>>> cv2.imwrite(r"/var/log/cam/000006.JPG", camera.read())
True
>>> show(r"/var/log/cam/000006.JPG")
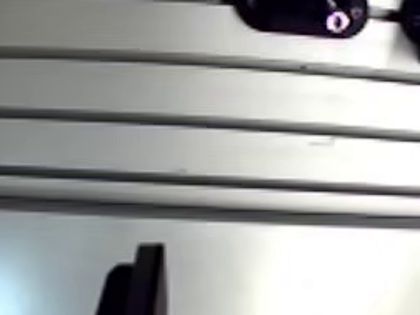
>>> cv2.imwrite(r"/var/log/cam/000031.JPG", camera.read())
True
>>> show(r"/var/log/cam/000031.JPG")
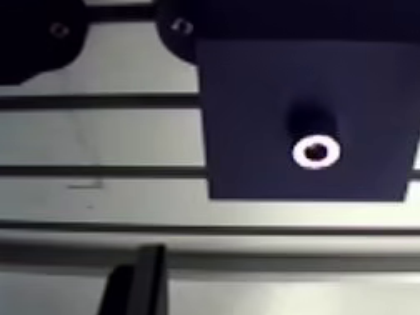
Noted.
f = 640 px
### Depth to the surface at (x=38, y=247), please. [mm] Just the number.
398

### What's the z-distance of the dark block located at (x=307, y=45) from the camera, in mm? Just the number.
186

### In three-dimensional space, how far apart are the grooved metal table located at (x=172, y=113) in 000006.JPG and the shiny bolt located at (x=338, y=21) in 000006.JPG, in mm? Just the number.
153

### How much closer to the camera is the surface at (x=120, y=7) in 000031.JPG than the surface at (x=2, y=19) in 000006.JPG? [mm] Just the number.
212

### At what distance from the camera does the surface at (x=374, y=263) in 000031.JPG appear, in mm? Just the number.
381

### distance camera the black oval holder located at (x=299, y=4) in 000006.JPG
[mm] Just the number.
473

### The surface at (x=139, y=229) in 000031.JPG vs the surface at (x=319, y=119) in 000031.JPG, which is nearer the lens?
surface at (x=319, y=119) in 000031.JPG

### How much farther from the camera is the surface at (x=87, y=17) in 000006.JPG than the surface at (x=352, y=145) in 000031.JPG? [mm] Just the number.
270

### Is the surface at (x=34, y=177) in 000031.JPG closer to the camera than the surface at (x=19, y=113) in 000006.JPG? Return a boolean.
True

